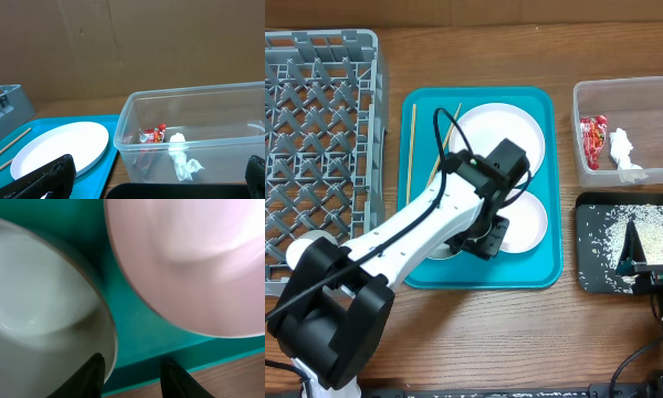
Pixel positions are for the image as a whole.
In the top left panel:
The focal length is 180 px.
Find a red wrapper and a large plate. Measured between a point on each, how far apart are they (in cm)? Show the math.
Red wrapper: at (153, 134), depth ≈ 39.4 cm
Large plate: at (62, 146), depth ≈ 40.8 cm
Offset across the image ≈ 21.0 cm
Depth offset = 40.8 - 39.4 = 1.4 cm
Distance = sqrt(offset across the image^2 + depth offset^2) = sqrt(21.0^2 + 1.4^2) = 21.0 cm
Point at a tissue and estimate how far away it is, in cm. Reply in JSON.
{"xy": [180, 157], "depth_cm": 26.5}
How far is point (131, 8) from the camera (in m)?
0.53
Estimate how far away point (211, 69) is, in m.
0.60
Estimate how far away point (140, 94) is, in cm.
40.2
